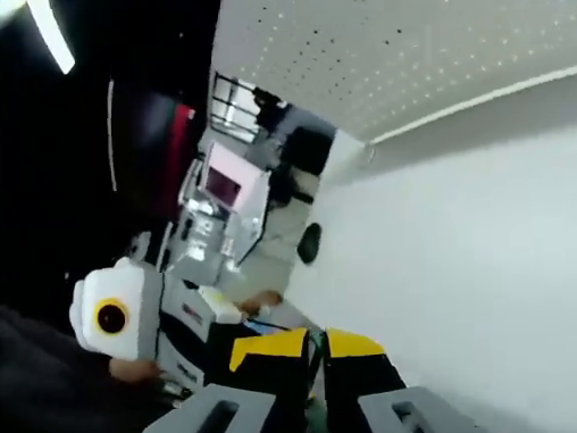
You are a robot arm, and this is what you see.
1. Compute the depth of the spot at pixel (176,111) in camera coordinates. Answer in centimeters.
Looks like 60.6 cm.
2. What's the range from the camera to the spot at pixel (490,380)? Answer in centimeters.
It's roughly 11.6 cm from the lens.
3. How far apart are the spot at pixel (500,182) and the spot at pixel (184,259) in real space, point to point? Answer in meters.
Approximately 6.060 m.
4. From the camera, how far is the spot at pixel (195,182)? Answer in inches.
The spot at pixel (195,182) sits about 225.4 in away.
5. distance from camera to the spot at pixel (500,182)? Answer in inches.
About 7.1 in from the camera.
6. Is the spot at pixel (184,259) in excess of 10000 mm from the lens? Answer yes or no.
no
